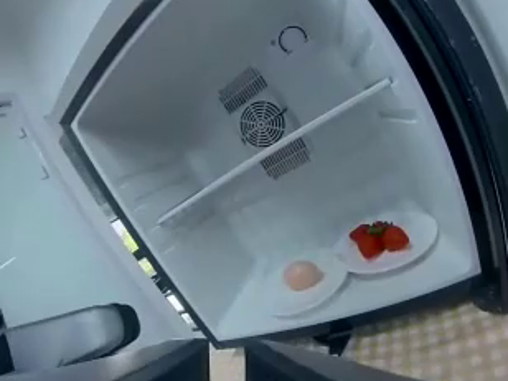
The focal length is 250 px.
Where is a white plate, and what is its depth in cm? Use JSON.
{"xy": [284, 302], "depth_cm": 36.9}
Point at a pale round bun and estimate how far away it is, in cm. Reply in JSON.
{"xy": [302, 276], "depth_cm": 36.1}
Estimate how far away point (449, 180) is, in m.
0.186
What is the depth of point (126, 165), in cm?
38.6
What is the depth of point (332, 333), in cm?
30.5
